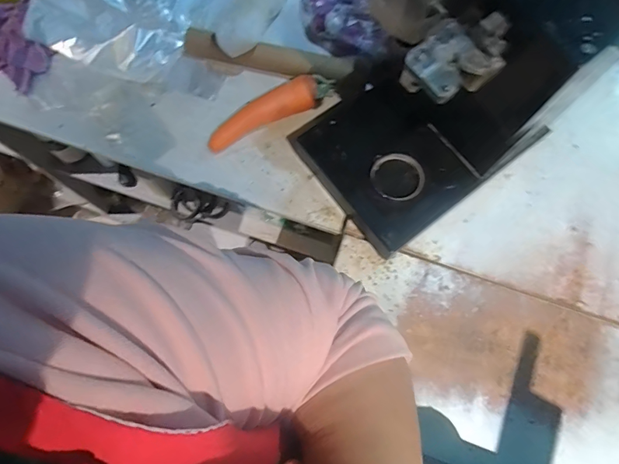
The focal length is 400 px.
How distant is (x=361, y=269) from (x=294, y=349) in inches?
17.38

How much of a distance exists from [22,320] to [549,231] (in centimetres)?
73.8

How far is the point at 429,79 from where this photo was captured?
1.163 ft

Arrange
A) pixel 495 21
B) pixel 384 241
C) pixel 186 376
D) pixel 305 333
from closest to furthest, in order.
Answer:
pixel 186 376 < pixel 305 333 < pixel 495 21 < pixel 384 241

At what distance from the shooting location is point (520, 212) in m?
0.681

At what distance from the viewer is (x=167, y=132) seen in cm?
72.8

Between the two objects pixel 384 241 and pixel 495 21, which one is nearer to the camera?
pixel 495 21

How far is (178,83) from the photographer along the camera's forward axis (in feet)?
2.411

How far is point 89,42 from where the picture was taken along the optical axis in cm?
76.2

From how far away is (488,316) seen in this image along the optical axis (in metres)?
0.633

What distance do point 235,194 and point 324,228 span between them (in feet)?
0.536

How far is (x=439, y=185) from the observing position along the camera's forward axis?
63.1 cm

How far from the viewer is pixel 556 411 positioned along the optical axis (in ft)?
1.962

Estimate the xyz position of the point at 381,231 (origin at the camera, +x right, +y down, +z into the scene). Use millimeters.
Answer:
(116, -1, 635)

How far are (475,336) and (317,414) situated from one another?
0.471 m

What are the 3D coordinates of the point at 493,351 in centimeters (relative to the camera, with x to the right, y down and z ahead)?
(28.8, 18.7, 61.9)

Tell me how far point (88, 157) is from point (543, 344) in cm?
108.2

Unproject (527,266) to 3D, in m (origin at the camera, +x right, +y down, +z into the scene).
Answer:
(0.361, 0.056, 0.656)

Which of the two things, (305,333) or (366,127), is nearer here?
(305,333)

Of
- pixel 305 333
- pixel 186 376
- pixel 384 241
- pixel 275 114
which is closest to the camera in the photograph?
pixel 186 376

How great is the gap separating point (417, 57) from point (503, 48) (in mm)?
87

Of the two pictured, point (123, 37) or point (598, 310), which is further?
point (123, 37)

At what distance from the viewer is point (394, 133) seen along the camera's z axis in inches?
26.49
